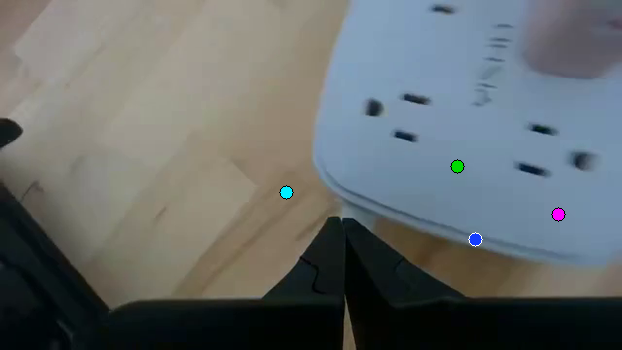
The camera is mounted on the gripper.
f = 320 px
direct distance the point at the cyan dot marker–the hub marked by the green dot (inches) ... 3.0
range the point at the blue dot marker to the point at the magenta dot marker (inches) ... 1.0
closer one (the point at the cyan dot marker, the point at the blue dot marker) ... point at the blue dot marker
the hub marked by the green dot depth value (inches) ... 4.1
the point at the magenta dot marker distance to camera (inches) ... 3.9
